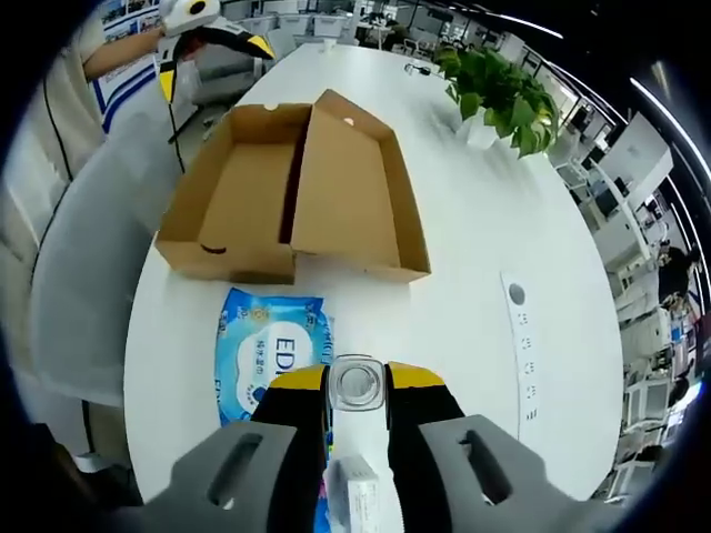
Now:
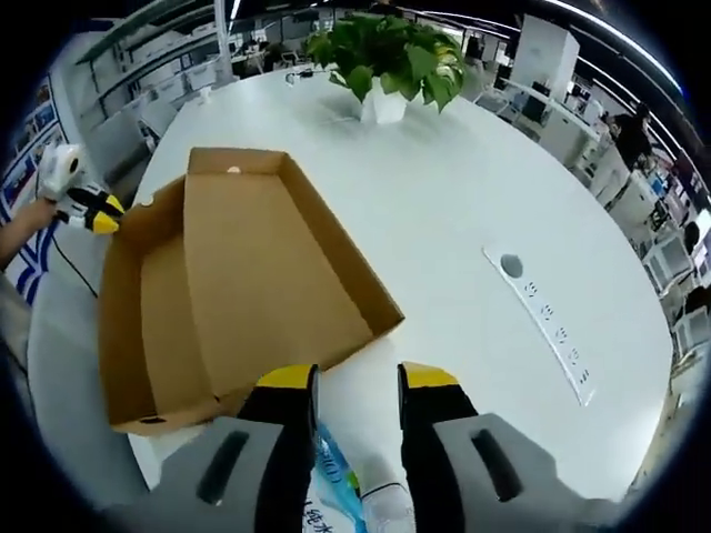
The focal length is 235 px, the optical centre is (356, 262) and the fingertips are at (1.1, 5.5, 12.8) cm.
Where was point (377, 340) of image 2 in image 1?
[403, 273]
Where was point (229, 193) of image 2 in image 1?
[343, 136]
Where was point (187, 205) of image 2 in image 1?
[310, 128]
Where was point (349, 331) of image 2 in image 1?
[387, 259]
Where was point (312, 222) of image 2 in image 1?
[392, 186]
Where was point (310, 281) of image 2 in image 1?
[375, 222]
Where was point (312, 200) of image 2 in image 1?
[400, 172]
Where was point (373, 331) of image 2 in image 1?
[402, 265]
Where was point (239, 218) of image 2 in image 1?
[346, 155]
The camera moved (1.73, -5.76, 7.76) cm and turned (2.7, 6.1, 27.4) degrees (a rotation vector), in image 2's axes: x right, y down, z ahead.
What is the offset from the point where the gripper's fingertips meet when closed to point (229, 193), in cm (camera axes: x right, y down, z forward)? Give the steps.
Same point in image 1: (343, 136)
Lens distortion: too large to triangulate
Depth by eye ≈ 25.7 cm
Right of the camera ≈ -16.2 cm
Down from the camera ≈ -8.7 cm
Offset = (right, down, depth) - fingertips = (-16.2, -8.7, 25.7) - (1.1, 5.5, 12.8) = (-17.3, -14.2, 12.9) cm
Between the fingers? no
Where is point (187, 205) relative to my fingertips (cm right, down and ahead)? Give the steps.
Same point in image 1: (310, 128)
Lens distortion: too large to triangulate
Depth by eye ≈ 20.9 cm
Right of the camera ≈ -19.2 cm
Down from the camera ≈ -6.4 cm
Offset = (right, down, depth) - fingertips = (-19.2, -6.4, 20.9) - (1.1, 5.5, 12.8) = (-20.3, -11.9, 8.1) cm
Between the fingers? no
